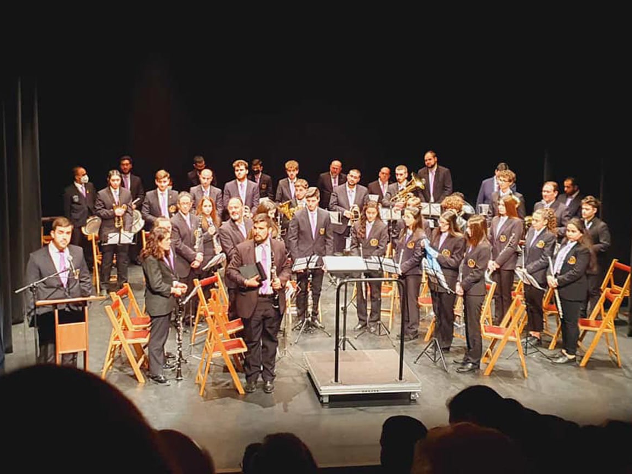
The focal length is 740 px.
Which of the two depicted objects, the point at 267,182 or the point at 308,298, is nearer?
the point at 308,298

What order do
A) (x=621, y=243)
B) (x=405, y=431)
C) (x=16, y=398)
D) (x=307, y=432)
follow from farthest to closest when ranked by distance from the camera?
(x=621, y=243) → (x=307, y=432) → (x=405, y=431) → (x=16, y=398)

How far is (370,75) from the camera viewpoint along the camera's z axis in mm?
14806

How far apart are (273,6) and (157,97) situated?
275cm

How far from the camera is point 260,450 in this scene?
7.39 ft

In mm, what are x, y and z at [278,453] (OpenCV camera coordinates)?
(-108, 626, 2150)

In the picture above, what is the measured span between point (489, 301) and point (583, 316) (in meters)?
2.37

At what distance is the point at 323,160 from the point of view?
15328 mm

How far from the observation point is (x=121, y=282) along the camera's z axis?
11373 mm

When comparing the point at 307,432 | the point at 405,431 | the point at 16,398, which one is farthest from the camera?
the point at 307,432

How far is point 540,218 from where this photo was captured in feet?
28.4

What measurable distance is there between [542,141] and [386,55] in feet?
11.3

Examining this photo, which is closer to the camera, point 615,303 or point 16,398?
point 16,398

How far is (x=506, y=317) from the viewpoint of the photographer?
26.5 ft

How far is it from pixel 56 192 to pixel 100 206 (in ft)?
8.19

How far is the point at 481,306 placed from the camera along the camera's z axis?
802 cm

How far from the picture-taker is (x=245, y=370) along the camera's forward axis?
7613mm

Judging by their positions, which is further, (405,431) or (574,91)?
(574,91)

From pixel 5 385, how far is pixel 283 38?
1385cm

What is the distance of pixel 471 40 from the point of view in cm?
1347

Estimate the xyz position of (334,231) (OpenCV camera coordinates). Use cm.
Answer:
(29, -9, 1165)

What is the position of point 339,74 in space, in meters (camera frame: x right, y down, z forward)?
(0.46, -3.23, 14.77)

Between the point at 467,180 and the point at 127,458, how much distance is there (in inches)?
576
